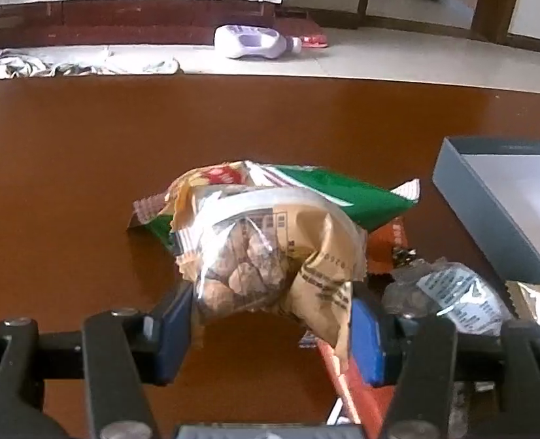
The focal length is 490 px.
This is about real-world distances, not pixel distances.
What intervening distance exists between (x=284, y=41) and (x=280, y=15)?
1.221ft

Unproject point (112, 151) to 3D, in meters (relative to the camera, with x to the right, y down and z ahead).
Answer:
(-0.126, -0.053, 0.372)

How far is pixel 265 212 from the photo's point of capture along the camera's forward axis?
0.528 ft

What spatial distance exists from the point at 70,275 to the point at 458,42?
2665 mm

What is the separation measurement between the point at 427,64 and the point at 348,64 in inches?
17.90

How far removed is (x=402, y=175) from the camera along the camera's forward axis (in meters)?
0.395

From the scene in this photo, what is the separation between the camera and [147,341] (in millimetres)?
103

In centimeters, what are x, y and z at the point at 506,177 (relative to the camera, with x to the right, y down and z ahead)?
(21.0, -3.3, 39.5)

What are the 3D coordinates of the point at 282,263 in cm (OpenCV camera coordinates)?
(0.4, 1.5, 15.9)

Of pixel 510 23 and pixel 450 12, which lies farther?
pixel 450 12

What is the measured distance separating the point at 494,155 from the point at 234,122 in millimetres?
231

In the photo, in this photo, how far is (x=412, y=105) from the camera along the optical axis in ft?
1.661

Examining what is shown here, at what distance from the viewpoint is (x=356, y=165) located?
0.398 meters

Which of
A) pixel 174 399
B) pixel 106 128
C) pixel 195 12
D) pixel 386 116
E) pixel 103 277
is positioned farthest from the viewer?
pixel 195 12

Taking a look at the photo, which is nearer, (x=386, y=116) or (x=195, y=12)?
(x=386, y=116)

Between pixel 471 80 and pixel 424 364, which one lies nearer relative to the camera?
pixel 424 364

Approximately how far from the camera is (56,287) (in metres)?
0.261

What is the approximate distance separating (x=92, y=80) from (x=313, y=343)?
361 millimetres

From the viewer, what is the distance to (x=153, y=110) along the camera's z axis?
0.429 meters

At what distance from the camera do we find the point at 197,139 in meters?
0.401

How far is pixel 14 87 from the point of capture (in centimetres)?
43.7

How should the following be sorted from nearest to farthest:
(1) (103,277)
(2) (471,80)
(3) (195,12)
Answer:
1. (1) (103,277)
2. (3) (195,12)
3. (2) (471,80)

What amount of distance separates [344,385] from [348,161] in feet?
0.738
